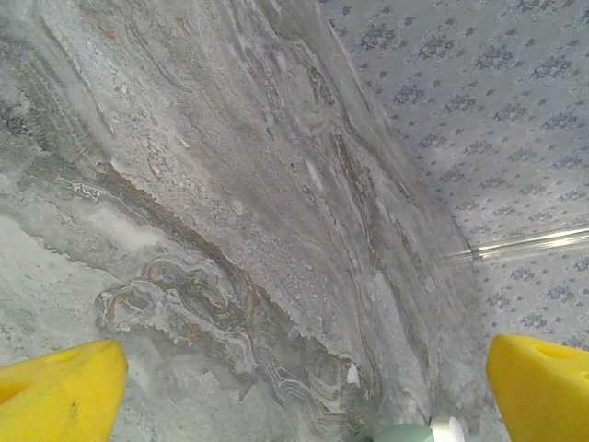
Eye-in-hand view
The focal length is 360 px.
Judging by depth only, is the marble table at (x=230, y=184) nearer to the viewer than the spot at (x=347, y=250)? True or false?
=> True
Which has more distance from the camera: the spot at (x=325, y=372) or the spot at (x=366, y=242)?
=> The spot at (x=366, y=242) is the farther one.
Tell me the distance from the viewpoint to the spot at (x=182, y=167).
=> Maybe 210 mm.
